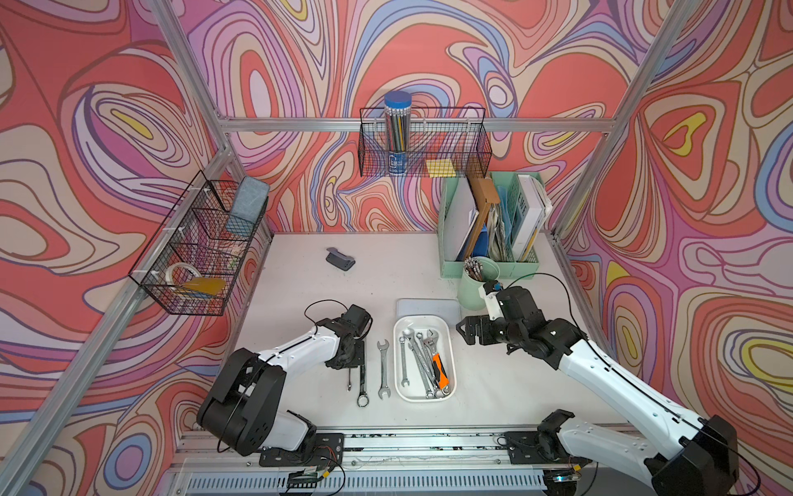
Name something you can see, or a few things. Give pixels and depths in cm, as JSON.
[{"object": "large silver 19 wrench", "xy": [409, 334], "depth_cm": 93.5}, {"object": "grey sponge block", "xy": [252, 194], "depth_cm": 82.3}, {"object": "tape roll", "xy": [168, 275], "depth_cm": 66.9}, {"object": "blue pencil tube", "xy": [397, 131], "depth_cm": 77.0}, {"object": "yellow sticky notes", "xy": [444, 167], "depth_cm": 92.7}, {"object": "green file organizer", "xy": [503, 217], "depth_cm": 95.3}]
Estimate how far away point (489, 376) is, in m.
0.872
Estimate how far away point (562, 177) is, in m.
1.079
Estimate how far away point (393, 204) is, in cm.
116.6
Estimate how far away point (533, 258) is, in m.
1.066
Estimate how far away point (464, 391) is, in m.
0.848
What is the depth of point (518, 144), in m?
0.989
